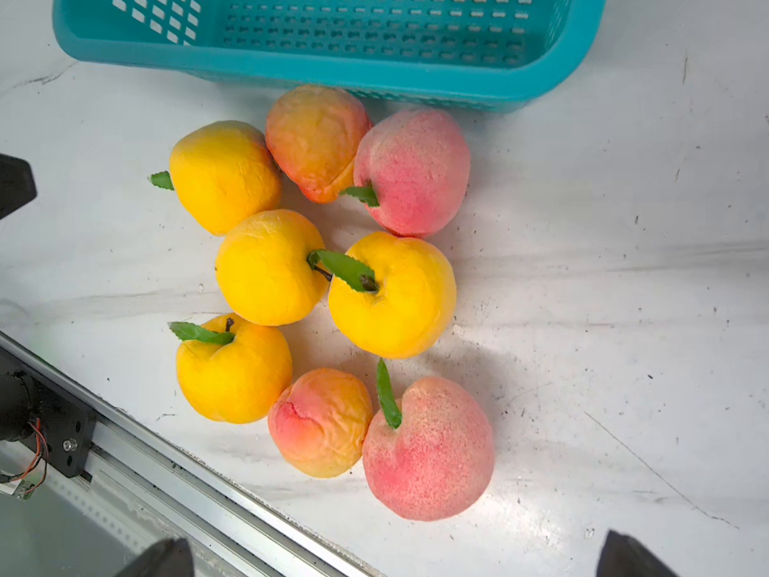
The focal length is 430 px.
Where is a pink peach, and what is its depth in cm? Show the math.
Pixel: (320, 413)
Endpoints: (292, 384), (357, 460)
Apparent size = √((357 − 292)² + (460 − 384)²) = 100 px
Actual size ≈ 6.3 cm
Depth = focal length × actual size / apparent size = 430 × 6.3 / 100 = 27.1 cm
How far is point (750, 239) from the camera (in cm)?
24.6
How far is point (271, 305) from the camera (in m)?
0.280
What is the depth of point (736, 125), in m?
0.249
